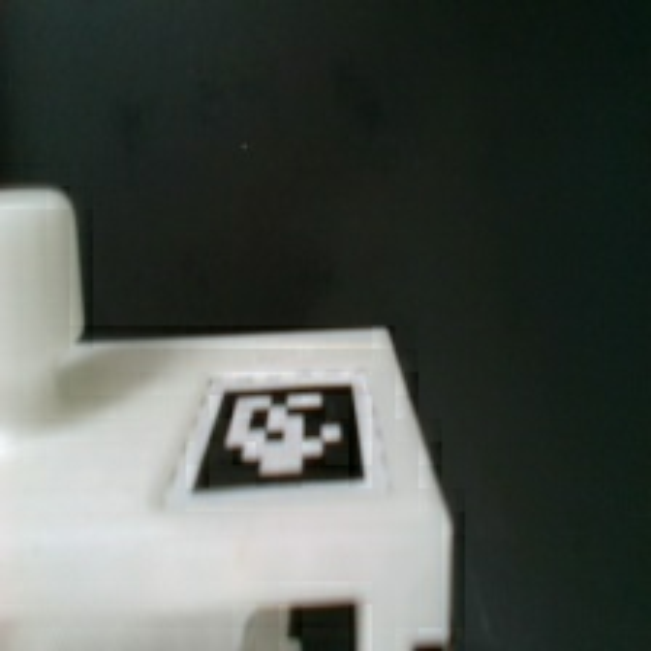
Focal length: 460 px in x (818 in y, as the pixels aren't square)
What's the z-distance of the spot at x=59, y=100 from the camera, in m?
roughly 0.127 metres
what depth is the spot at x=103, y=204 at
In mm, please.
roughly 131 millimetres
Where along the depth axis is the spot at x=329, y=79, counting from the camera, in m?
roughly 0.129 metres
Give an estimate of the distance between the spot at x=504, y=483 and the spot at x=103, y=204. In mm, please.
roughly 131 millimetres
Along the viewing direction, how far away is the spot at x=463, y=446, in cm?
roughly 14.6 centimetres
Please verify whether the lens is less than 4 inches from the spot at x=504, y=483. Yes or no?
no
